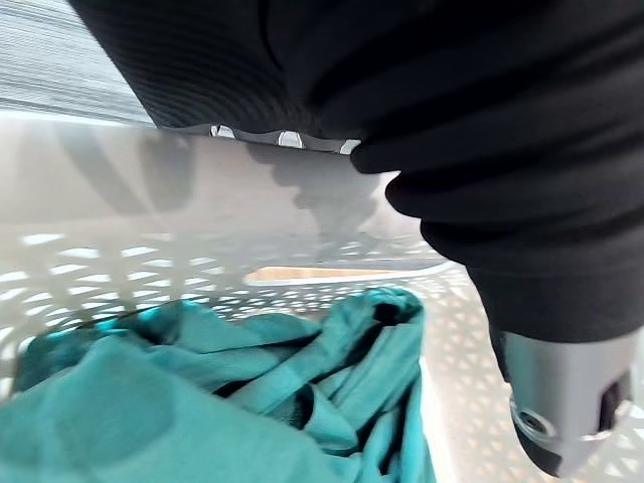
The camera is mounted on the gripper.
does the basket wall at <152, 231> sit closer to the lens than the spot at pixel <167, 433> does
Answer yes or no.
Yes.
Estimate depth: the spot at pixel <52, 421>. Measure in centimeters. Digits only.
7.5
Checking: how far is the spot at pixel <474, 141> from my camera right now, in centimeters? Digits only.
4.2
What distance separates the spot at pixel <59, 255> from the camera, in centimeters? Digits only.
6.1
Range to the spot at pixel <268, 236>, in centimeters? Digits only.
7.6
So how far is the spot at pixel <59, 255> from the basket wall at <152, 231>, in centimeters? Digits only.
1.8
